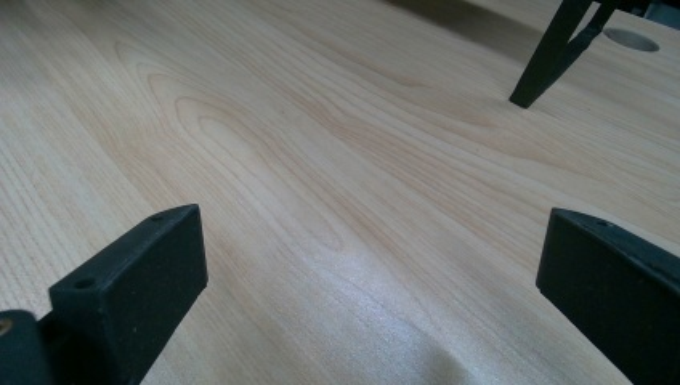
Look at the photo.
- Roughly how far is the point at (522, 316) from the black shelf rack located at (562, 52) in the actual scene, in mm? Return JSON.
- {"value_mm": 117}
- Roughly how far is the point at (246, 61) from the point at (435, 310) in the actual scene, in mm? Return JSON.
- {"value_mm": 140}
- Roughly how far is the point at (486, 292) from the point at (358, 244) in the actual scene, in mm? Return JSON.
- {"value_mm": 40}
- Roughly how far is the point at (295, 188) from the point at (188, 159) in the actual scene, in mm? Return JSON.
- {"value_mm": 39}
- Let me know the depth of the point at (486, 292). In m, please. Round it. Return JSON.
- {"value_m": 0.10}
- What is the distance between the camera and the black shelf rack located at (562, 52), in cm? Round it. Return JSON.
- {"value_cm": 15}
